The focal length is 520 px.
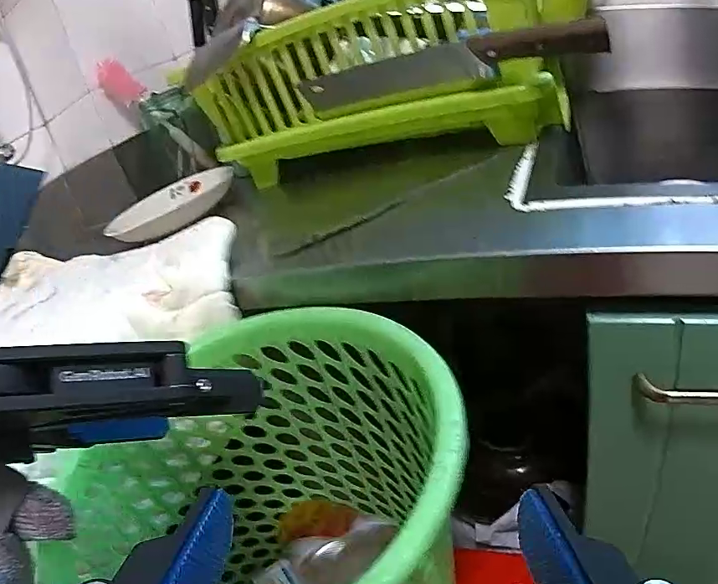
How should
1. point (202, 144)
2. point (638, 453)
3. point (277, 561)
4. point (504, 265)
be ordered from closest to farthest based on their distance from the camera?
point (504, 265) < point (638, 453) < point (277, 561) < point (202, 144)

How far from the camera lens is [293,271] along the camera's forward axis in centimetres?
37.3

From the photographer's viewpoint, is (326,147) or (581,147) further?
(326,147)

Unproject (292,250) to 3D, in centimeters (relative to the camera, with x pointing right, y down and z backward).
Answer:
(-5.2, -3.3, -40.6)

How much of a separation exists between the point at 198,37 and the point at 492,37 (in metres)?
0.667

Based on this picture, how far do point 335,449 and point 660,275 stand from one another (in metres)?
0.282

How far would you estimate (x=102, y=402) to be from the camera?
0.144 metres

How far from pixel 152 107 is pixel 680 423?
0.824 meters

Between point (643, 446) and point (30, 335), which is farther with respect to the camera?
point (30, 335)

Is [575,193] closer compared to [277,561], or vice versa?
[575,193]

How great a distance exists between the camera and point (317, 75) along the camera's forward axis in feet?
1.652

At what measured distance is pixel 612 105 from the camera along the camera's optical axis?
0.552 meters

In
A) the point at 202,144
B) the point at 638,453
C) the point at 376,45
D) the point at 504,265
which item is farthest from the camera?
the point at 202,144

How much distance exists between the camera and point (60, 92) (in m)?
0.743

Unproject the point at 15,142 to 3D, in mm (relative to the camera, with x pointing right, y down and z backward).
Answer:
(-595, -283, -731)

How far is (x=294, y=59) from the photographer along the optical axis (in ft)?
1.635

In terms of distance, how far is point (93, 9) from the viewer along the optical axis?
2.345 feet

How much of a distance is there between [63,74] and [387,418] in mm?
790

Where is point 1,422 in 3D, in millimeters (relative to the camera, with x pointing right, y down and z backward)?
(-115, 38, -132)

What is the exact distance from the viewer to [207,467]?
0.391 meters

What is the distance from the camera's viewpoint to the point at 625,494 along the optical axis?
0.359m

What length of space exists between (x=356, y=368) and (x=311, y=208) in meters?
0.185

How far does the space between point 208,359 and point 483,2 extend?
1.292 feet
